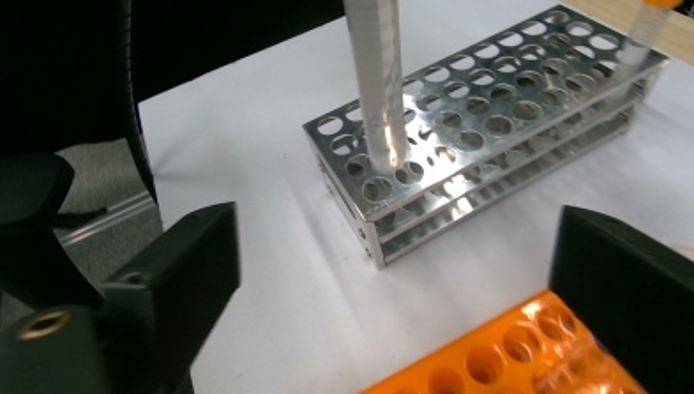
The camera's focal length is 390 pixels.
> I need to know which of the orange rack at x=484, y=359 and the spot at pixel x=389, y=90 is farther from the camera. Format: JSON
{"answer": "orange rack at x=484, y=359"}
> How far does the metal rack at x=477, y=149 lie from the point of view of this shot? (Unit: metres) Format: JSON
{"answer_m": 0.247}
> Compute the depth of the spot at pixel x=85, y=250 in camera coordinates. (Unit: metres) Format: JSON
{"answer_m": 1.260}
> So which is further, the spot at pixel x=322, y=336 or the spot at pixel x=585, y=280? Format: JSON
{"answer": "spot at pixel x=322, y=336"}
> Estimate how far from the lens the spot at pixel x=15, y=315 is. (Unit: metres) Format: JSON
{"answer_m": 1.155}
